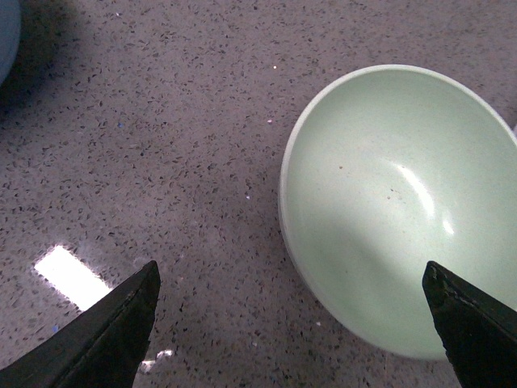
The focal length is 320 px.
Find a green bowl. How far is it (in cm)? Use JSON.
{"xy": [395, 205], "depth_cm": 20.1}
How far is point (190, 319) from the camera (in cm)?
16.8
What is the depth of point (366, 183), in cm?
20.2
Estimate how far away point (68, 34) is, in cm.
19.2
